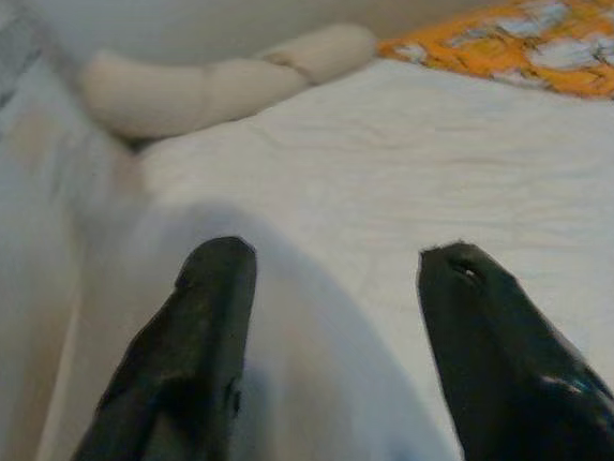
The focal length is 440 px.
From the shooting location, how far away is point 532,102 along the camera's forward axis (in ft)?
2.516

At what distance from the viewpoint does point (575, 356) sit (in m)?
0.065

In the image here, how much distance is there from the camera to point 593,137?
636mm

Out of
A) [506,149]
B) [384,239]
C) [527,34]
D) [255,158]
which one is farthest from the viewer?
[527,34]

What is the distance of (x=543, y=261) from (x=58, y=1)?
977mm

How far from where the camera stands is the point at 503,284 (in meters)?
0.078

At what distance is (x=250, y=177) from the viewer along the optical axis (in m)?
0.752

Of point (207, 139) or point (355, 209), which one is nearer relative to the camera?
point (355, 209)

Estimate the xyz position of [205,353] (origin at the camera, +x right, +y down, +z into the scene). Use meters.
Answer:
(-0.015, 0.018, 0.065)

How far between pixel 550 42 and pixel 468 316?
111.3cm

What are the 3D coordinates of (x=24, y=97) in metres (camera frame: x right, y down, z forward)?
(-0.336, -0.158, 0.510)

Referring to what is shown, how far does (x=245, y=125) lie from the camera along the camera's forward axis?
36.71 inches

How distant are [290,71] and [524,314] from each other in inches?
41.60

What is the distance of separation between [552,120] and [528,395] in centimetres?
76.2

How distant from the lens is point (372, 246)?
0.537 m

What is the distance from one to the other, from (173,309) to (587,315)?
1.411 ft

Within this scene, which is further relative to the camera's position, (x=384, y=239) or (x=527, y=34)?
(x=527, y=34)

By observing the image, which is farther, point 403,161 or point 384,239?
point 403,161

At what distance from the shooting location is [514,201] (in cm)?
55.3

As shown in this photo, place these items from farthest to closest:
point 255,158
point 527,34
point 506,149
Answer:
point 527,34 → point 255,158 → point 506,149

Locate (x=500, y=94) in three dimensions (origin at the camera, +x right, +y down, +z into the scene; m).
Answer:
(0.362, -0.253, 0.816)

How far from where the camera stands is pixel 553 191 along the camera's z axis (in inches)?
21.80

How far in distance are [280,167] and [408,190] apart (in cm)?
24.1
